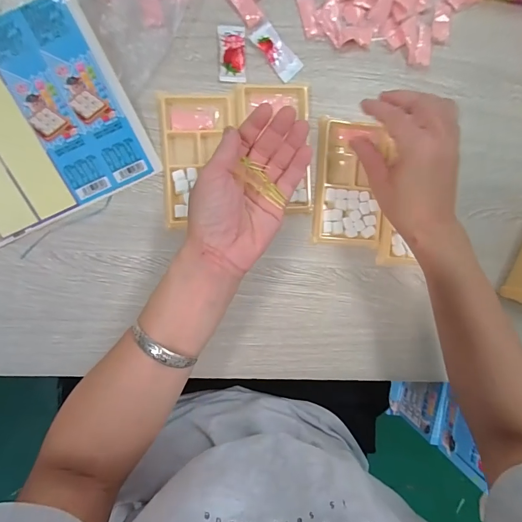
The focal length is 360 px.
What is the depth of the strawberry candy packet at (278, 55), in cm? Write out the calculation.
Endpoints: (257, 27), (295, 76)
True size ≈ 6.4 cm
Size in pixels = √((295 − 257)² + (76 − 27)²) = 62 px
Depth = focal length × true size / size in pixels = 360 × 6.4 / 62 = 37.2 cm
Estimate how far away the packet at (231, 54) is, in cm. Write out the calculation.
Endpoints: (230, 25), (232, 82)
True size ≈ 5.9 cm
Size in pixels = √((232 − 230)² + (82 − 25)²) = 57 px
Depth = focal length × true size / size in pixels = 360 × 5.9 / 57 = 37.3 cm
